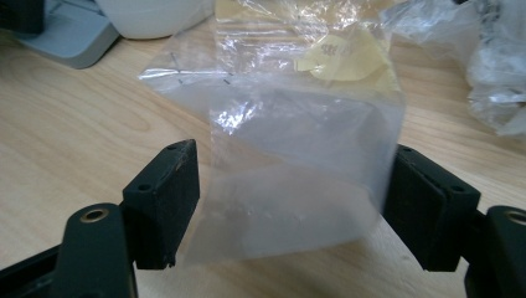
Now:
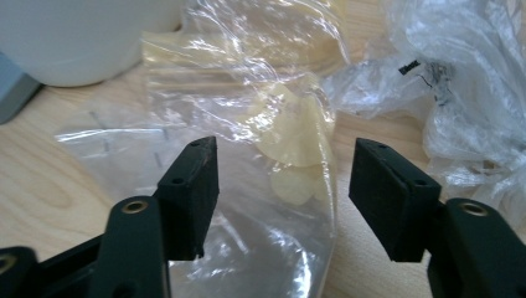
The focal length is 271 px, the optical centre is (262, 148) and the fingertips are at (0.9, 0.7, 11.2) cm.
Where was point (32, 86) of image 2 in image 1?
[114, 36]
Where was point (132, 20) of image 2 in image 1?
out of view
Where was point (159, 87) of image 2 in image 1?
[226, 36]
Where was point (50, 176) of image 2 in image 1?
[131, 107]
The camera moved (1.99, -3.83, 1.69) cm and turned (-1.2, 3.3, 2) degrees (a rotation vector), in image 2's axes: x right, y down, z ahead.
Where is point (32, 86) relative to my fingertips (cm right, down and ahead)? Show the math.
Same point in image 1: (114, 36)
Lens distortion: small
Corrected for the turn = (114, 36) rotated by (1.2, -3.3, -2) degrees = (87, 31)
Parallax in x = 87 - 32 = 55 px
Pixels from centre = 87 - 262 = -175 px
Depth = (focal length * move right - pixels from centre * move ahead) / parallax = (271 * 1.99 - (-175) * 1.69) / 55 = (539.29 - (-295.75)) / 55 = 835.04 / 55 = 15.2 cm
Right of the camera = (x - centre x) * depth / focal length = (32 - 262) * 15.2 / 271 = -12.9 cm
Down from the camera = (y - centre y) * depth / focal length = (86 - 148) * 15.2 / 271 = -3.5 cm
Offset = (right, down, depth) - fingertips = (-12.9, -3.5, 15.2) - (0.9, 0.7, 11.2) = (-13.8, -4.2, 4.0) cm
Would the fingertips close on that exact spot? no
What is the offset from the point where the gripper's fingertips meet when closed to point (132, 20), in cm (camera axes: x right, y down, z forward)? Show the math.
Same point in image 1: out of view, so can't triangulate
Depth: about 14.7 cm
Right of the camera: about -7.2 cm
Down from the camera: about -7.0 cm
Offset = (right, down, depth) - fingertips = (-7.2, -7.0, 14.7) - (0.9, 0.7, 11.2) = (-8.1, -7.7, 3.5) cm
Would the fingertips close on that exact spot? no
